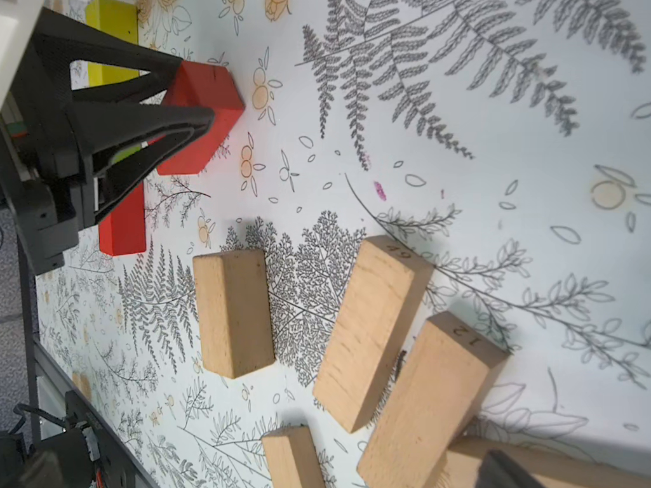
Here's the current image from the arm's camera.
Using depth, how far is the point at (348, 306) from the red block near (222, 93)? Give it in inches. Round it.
5 inches.
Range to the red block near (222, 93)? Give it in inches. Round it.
9 inches.
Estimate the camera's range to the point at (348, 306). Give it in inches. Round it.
7 inches.
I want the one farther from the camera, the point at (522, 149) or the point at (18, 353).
The point at (18, 353).
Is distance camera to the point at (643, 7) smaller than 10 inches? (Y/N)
Y.
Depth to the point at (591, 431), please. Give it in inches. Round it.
6 inches.
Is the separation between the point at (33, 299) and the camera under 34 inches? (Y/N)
Y.
